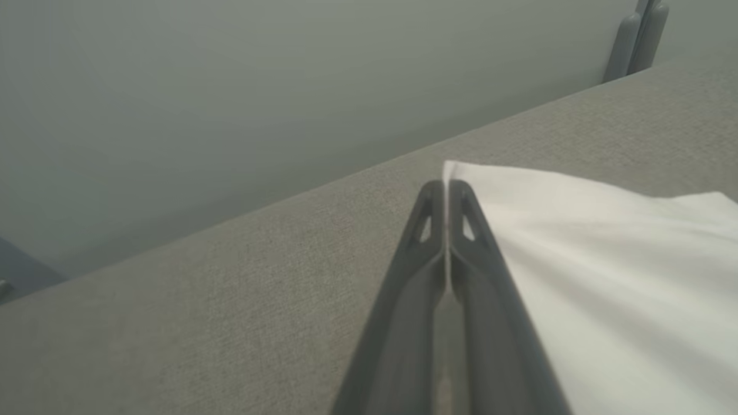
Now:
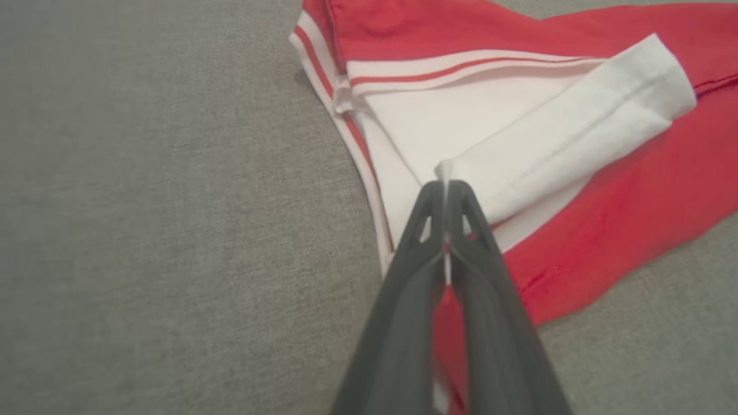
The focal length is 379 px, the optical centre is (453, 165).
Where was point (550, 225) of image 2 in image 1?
out of view
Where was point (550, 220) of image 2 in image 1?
out of view
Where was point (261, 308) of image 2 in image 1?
out of view
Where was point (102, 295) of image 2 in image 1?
out of view
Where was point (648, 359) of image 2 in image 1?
out of view
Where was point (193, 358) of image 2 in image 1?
out of view
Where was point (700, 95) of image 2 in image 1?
out of view
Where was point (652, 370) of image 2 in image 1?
out of view
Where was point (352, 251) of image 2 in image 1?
out of view
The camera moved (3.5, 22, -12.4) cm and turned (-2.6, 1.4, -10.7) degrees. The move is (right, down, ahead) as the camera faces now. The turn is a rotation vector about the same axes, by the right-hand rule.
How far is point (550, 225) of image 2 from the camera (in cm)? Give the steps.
Same point in image 1: out of view, so can't triangulate
Depth by eye ≈ 14.7 cm
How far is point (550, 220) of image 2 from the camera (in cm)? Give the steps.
Same point in image 1: out of view, so can't triangulate
Depth by eye ≈ 14.8 cm
